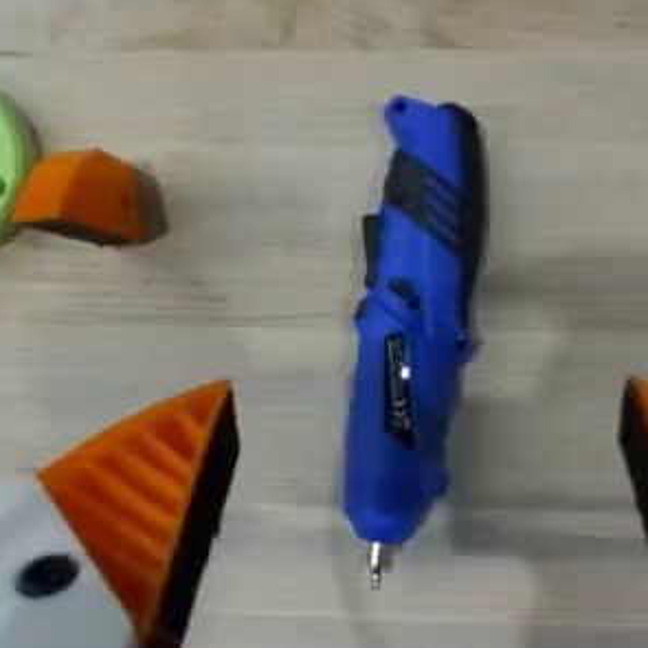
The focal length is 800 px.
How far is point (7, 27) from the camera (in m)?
0.402
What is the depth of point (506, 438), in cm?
39.5
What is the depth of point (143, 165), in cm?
40.0
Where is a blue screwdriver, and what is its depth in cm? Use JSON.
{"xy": [425, 231], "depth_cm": 35.7}
